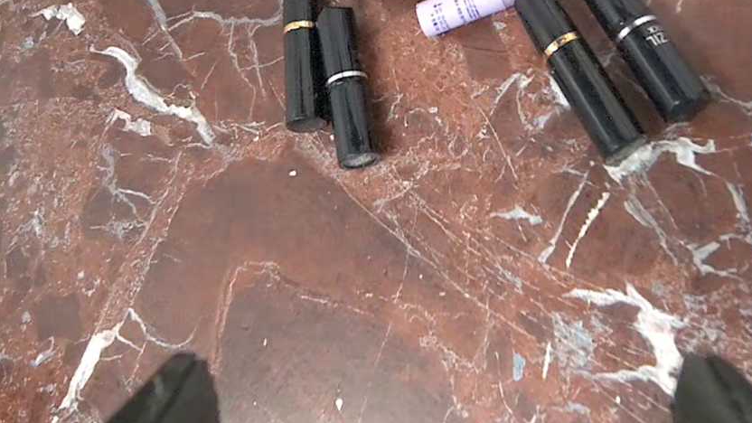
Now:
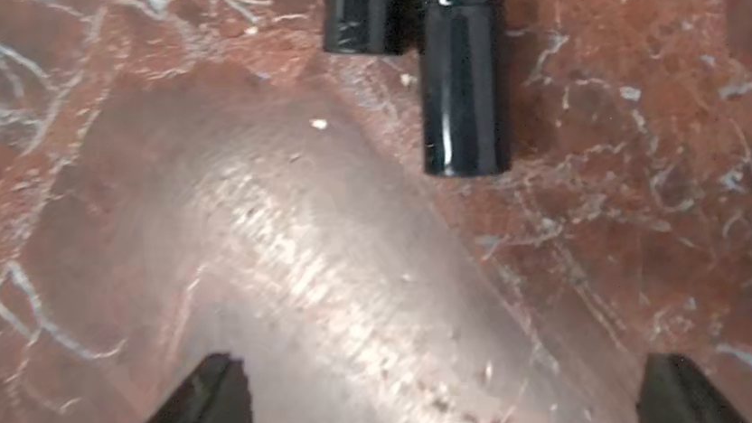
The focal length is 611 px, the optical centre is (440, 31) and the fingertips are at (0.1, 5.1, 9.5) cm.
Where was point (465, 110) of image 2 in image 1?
[351, 128]
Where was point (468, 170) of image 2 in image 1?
[355, 154]
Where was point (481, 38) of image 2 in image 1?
[355, 96]
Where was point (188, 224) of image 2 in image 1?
[228, 249]
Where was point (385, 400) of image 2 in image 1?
[336, 306]
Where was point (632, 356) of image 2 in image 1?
[453, 234]
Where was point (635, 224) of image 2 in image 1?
[445, 169]
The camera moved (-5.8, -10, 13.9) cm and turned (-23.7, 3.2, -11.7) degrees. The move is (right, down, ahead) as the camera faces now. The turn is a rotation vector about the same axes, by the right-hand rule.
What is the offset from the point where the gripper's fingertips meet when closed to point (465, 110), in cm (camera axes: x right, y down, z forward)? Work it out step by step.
In image 1: (351, 128)
Lens distortion: small
Corrected for the turn = (351, 128) rotated by (23.7, -3.2, 11.7) degrees = (321, -153)
Parallax in y = -153 - 110 = -263 px
Pixels from centre = -153 - 31 = -184 px
Depth = (focal length · move down - pixels from centre · move ahead) / parallax = (611 · (-10) - (-184) · 13.9) / (-263) = (-6110 - (-2557.6)) / (-263) = -3552.4 / (-263) = 13.5 cm
Right of the camera ≈ 0.5 cm
Down from the camera ≈ 1.6 cm
From the fingertips = (right, down, depth) - fingertips = (0.5, 1.6, 13.5) - (0.1, 5.1, 9.5) = (0.4, -3.5, 4.0) cm
Between the fingers? no
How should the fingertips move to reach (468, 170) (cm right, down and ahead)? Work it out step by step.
In image 1: (355, 154)
Lens distortion: small
Corrected for the turn = (355, 154) rotated by (23.7, -3.2, 11.7) degrees = (321, -125)
Parallax in y = -125 - 170 = -295 px
Pixels from centre = -125 - 31 = -156 px
Depth = (focal length · move down - pixels from centre · move ahead) / parallax = (611 · (-10) - (-156) · 13.9) / (-295) = (-6110 - (-2168.4)) / (-295) = -3941.6 / (-295) = 13.4 cm
Right of the camera ≈ 0.6 cm
Down from the camera ≈ 2.8 cm
From the fingertips = (right, down, depth) - fingertips = (0.6, 2.8, 13.4) - (0.1, 5.1, 9.5) = (0.5, -2.3, 3.9) cm
Between the fingers? no
